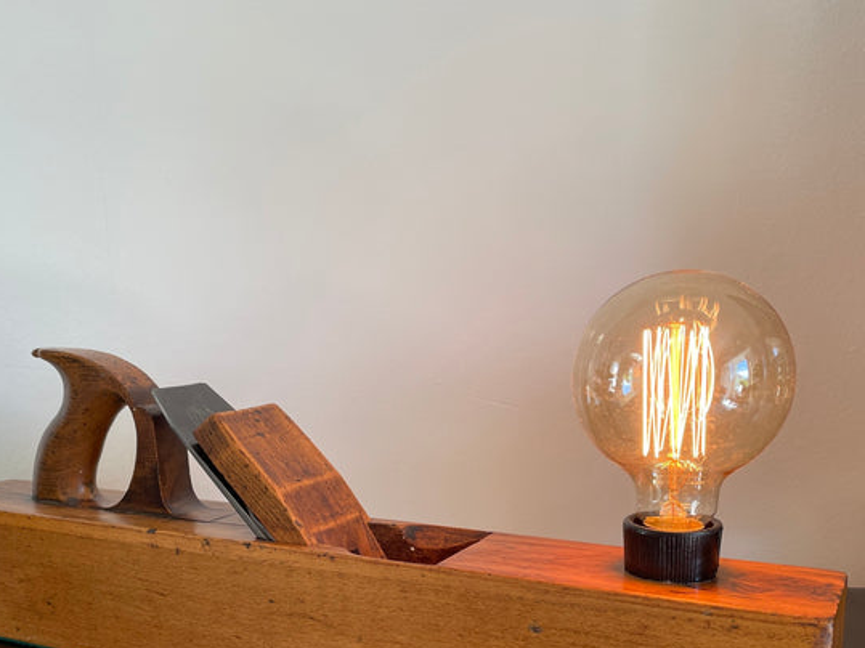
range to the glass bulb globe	0.618 metres
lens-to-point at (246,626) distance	0.676 metres
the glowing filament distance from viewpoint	0.620 metres
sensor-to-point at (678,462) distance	0.635 metres
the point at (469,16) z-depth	0.899 metres
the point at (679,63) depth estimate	0.873 metres
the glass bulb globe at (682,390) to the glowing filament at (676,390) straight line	0.003 metres
